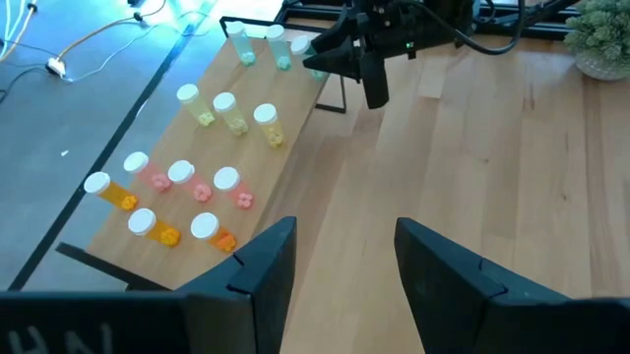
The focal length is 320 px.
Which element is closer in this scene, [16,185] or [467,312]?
[467,312]

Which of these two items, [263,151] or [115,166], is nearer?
[263,151]

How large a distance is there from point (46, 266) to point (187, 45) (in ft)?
5.302

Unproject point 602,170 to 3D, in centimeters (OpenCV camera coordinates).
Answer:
(45.0, -1.6, 49.7)

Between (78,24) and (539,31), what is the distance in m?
3.255

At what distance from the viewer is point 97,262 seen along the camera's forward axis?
345 millimetres

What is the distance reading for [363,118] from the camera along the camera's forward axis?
611 millimetres

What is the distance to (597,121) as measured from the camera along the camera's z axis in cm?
54.1

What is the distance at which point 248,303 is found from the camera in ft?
0.191

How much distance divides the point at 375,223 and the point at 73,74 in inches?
105.67

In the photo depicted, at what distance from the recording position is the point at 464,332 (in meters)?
0.065

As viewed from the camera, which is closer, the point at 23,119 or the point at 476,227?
the point at 476,227

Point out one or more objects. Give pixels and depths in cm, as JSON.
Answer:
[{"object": "shelf", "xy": [294, 108], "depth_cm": 45.1}]

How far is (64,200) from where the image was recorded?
5.649ft

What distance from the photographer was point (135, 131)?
1.908m

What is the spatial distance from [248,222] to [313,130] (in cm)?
28.7

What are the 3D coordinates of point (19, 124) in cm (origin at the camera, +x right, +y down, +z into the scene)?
(-195.9, -36.9, 207.1)

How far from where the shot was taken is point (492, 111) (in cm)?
57.8
